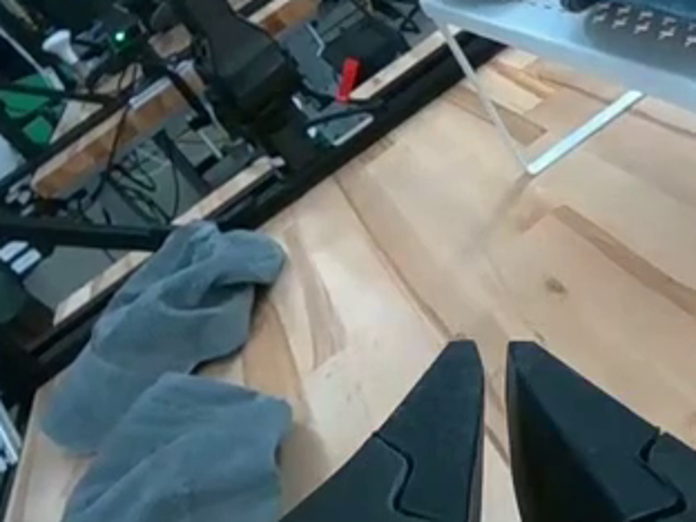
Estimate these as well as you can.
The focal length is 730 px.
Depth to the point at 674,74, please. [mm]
237
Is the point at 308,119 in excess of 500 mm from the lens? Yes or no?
yes
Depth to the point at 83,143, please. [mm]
1782
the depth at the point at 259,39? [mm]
690
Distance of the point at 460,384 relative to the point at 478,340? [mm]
367
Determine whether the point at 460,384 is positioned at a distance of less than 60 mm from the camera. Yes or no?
no
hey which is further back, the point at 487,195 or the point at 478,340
point at 487,195
